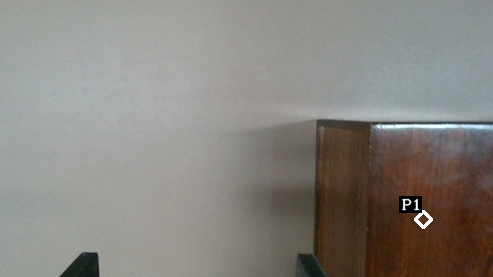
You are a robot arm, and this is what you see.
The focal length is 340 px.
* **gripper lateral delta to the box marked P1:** 22.6 centimeters right
